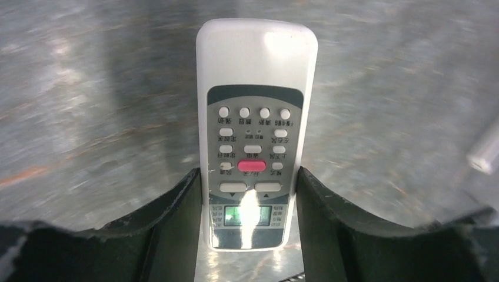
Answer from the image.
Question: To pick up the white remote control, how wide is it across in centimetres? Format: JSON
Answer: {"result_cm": 5.2}

